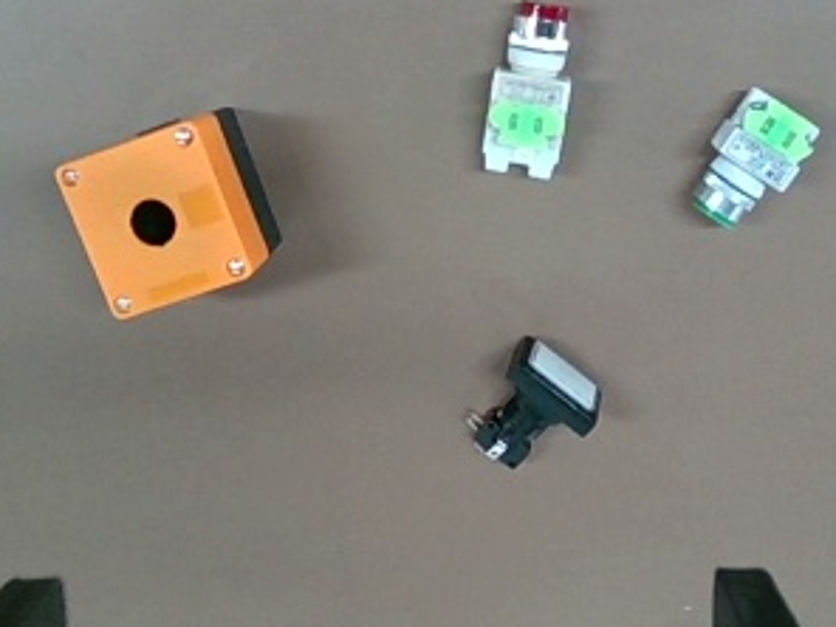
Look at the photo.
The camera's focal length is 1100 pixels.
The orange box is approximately 0.085 m in width.
